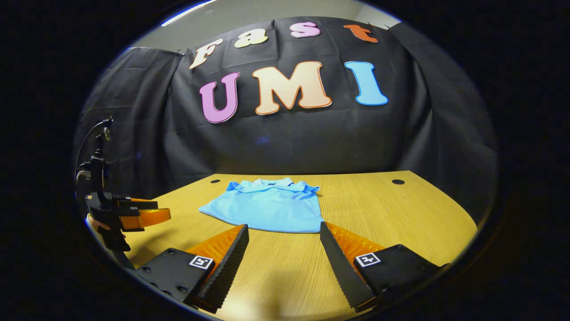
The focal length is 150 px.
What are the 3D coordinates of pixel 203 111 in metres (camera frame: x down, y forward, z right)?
(-0.346, 0.674, -0.472)

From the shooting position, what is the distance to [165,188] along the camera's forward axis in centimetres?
73.7

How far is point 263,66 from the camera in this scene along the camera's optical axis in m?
0.58

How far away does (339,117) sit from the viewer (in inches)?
22.14

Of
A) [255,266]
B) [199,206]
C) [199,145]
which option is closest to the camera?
[255,266]

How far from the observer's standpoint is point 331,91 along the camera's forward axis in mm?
543

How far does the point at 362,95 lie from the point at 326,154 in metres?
0.36

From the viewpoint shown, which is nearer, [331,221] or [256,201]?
[331,221]

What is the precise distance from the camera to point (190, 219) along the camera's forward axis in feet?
1.02

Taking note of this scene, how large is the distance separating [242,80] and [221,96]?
0.15 metres

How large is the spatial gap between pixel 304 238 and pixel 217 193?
0.41 meters

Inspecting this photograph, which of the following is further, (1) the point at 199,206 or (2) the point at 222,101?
(2) the point at 222,101

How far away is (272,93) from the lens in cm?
60.6

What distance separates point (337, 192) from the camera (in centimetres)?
42.2

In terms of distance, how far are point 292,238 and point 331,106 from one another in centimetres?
58.4

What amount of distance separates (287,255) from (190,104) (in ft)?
3.20

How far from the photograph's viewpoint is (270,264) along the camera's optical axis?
0.18 m

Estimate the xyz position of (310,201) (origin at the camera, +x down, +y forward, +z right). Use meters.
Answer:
(0.120, 0.395, 0.072)

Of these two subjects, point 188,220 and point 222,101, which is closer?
point 188,220

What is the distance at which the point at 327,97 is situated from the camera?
55.6cm

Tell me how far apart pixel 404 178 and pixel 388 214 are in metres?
0.30

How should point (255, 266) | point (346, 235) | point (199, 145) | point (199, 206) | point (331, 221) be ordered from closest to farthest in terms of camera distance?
1. point (346, 235)
2. point (255, 266)
3. point (331, 221)
4. point (199, 206)
5. point (199, 145)

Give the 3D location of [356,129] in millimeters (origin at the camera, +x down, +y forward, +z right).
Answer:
(-177, 554, 315)
